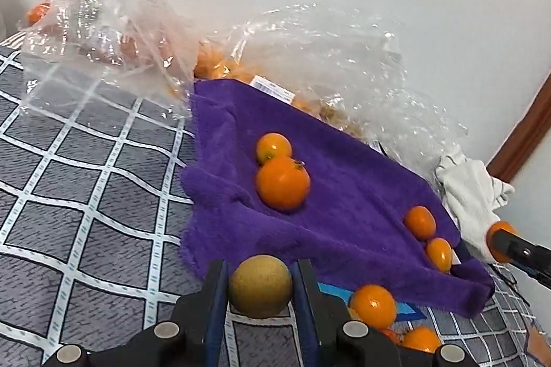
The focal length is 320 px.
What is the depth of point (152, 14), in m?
0.300
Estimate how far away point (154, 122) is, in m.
0.257
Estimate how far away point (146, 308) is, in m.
0.140
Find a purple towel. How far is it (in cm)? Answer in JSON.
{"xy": [347, 225], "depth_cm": 29.2}
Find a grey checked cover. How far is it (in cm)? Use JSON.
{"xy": [2, 235], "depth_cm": 12.2}
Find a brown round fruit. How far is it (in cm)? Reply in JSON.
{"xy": [259, 285], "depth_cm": 10.6}
